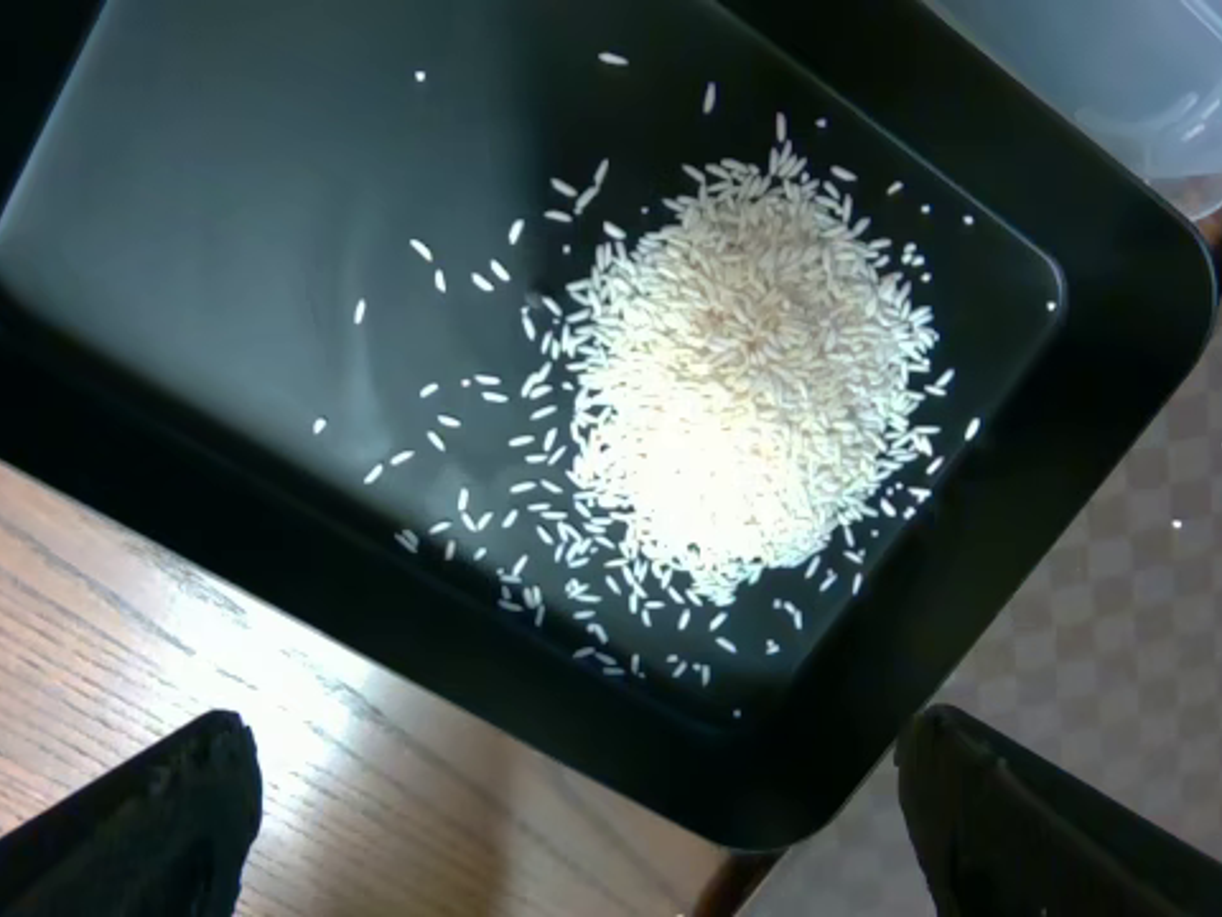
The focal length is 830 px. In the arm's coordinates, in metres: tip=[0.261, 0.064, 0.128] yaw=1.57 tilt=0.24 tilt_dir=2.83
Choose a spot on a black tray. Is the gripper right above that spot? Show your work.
Black tray: at (90, 301)
Spot straight below the gripper: (534, 473)
Gap right in the image: about -0.113 m
Gap up in the image: about 0.046 m
Image right, in the arm's axes = (cos(yaw), sin(yaw)) = (cos(1.57), sin(1.57)) = (0.001, 1.000)
Image up, in the arm's axes = (-sin(yaw), cos(yaw)) = (-1.000, 0.001)
Move = gap right * image right + gap up * image up = -0.113 * (0.001, 1.000) + 0.046 * (-1.000, 0.001) = (-0.046, -0.113) m
New position = tip + move = (0.261, 0.064) + (-0.046, -0.113) = (0.215, -0.049) m
Distance to move = sqrt((-0.046)^2 + (-0.113)^2) = 0.122 m
Lined up (within 0.02 m)? 0.122 >= 0.02, so no
